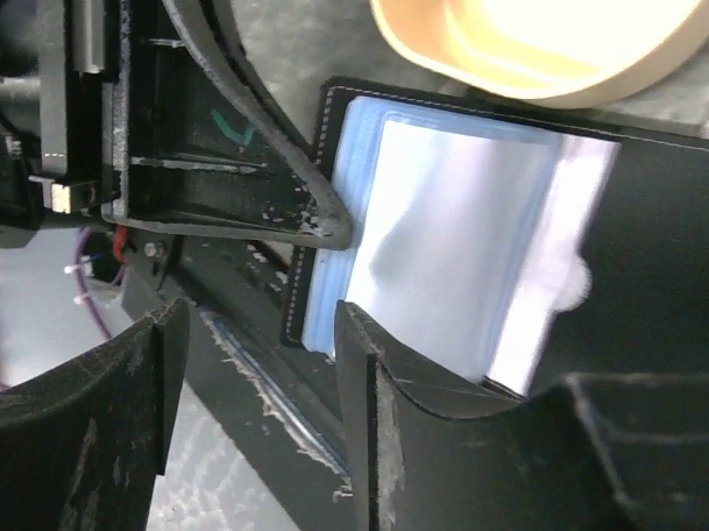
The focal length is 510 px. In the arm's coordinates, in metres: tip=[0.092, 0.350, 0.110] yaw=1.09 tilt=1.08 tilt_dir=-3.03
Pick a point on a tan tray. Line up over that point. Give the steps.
Tan tray: pixel (557, 39)
Going straight down, the gripper lands at: (431, 285)
Error right in the picture ~ 0.047 m
Error up in the picture ~ 0.091 m
Picture right, in the arm's axes = (cos(yaw), sin(yaw)) = (cos(1.09), sin(1.09)) = (0.462, 0.887)
Picture up, in the arm's axes = (-sin(yaw), cos(yaw)) = (-0.887, 0.462)
Move = error right * picture right + error up * picture up = 0.047 * (0.462, 0.887) + 0.091 * (-0.887, 0.462) = (-0.059, 0.084) m
New position = tip + move = (0.092, 0.350) + (-0.059, 0.084) = (0.033, 0.434) m
Distance to move = sqrt((-0.059)**2 + 0.084**2) = 0.103 m
Already lined up (within 0.02 m)? 0.103 >= 0.02, so no
